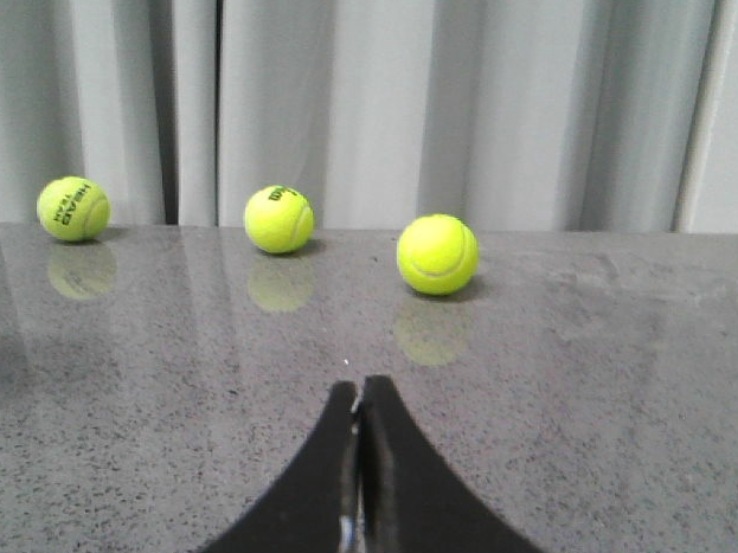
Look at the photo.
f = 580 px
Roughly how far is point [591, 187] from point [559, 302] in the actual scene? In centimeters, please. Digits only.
26
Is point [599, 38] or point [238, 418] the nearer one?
point [238, 418]
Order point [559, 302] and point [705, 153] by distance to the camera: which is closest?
point [559, 302]
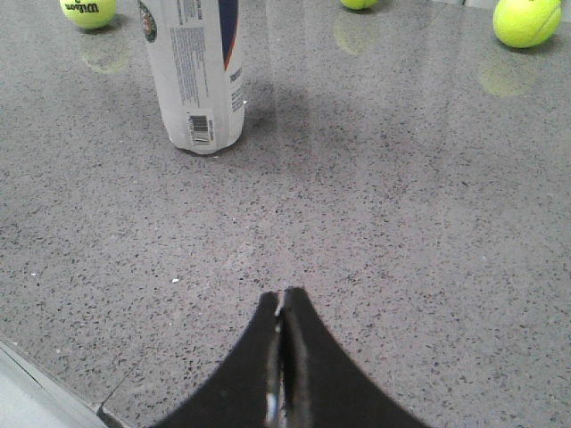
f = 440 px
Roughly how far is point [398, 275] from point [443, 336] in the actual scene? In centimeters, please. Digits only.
5
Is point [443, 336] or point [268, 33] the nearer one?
point [443, 336]
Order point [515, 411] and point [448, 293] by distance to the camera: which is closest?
point [515, 411]
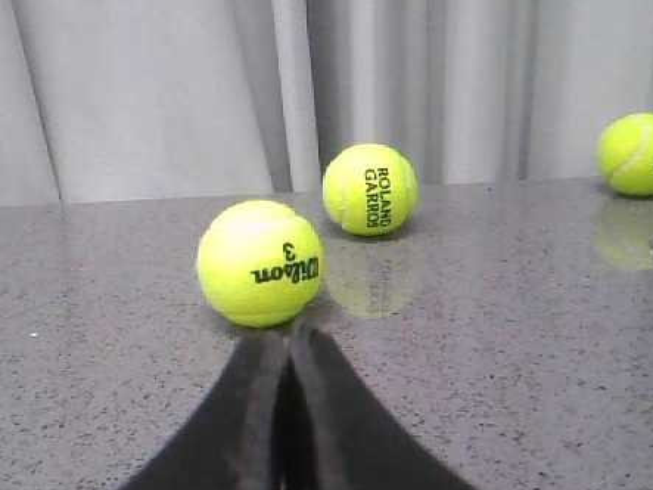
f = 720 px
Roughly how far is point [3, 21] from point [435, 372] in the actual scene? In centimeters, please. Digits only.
49
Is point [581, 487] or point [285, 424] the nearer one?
point [285, 424]
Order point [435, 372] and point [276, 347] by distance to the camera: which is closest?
point [276, 347]
